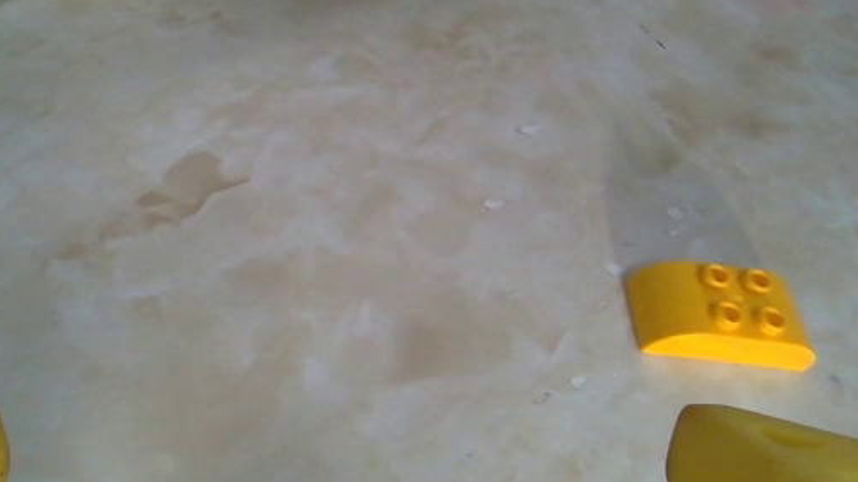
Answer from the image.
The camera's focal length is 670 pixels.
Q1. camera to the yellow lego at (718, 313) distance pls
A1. Depth: 23.5 cm.

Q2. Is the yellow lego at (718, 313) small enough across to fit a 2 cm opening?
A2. no

